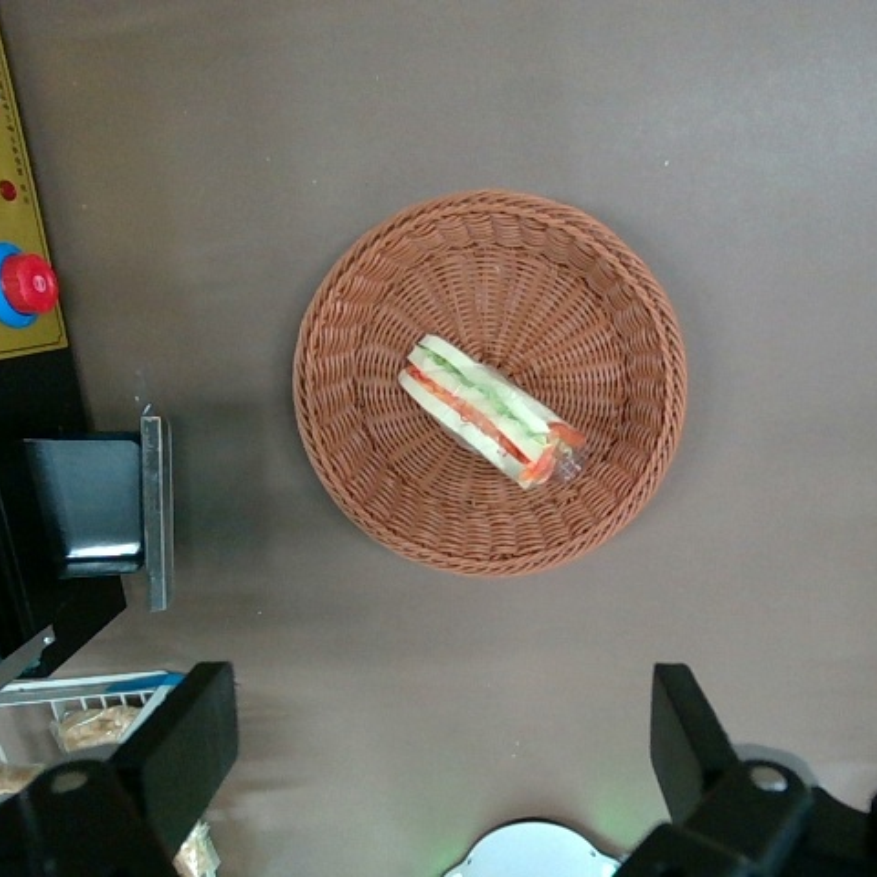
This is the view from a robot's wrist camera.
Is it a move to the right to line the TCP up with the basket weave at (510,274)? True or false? true
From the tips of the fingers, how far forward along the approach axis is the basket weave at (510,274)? 405 millimeters
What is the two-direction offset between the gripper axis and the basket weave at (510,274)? right by 21 millimeters / up by 120 millimeters
